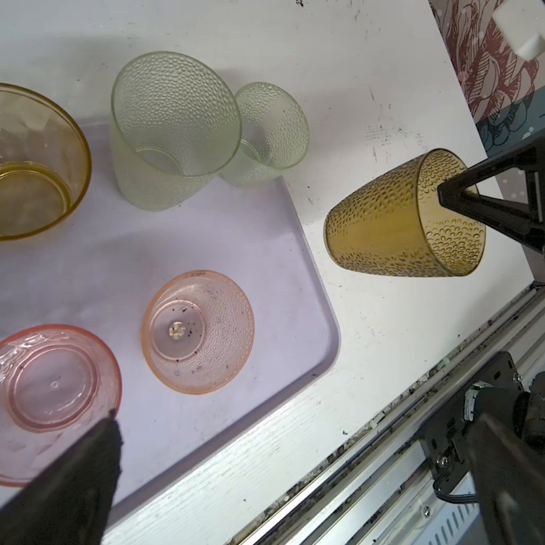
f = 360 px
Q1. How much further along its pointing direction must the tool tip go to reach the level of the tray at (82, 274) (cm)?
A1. 17.3 cm.

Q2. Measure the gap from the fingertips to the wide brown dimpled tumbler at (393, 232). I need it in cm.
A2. 15.1 cm.

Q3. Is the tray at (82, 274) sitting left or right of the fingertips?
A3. Left.

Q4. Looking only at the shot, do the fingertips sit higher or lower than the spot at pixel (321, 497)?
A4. Higher.

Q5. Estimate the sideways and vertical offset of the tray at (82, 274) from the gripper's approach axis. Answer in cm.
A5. Left 16.1 cm; down 6.4 cm.

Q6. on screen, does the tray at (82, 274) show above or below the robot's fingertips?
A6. Above.

